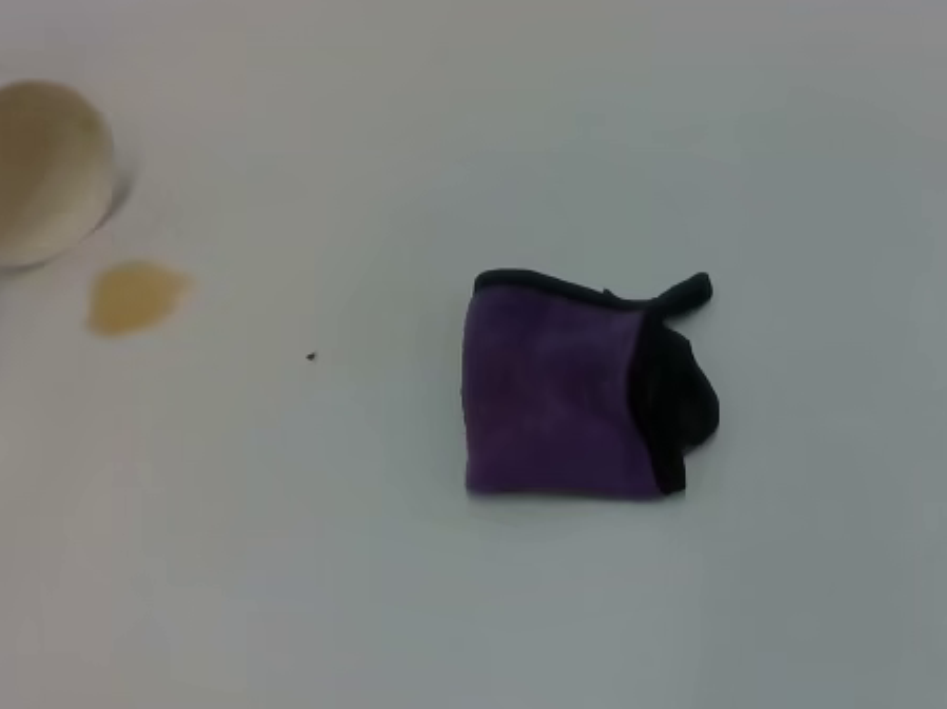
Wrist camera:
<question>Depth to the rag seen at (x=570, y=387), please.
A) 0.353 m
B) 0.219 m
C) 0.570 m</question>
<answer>C) 0.570 m</answer>
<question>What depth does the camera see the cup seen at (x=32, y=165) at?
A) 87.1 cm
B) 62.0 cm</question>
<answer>B) 62.0 cm</answer>
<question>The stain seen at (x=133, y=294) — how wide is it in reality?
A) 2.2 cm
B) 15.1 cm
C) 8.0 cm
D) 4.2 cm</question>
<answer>D) 4.2 cm</answer>
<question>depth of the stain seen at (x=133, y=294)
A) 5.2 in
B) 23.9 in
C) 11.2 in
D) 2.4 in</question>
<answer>B) 23.9 in</answer>
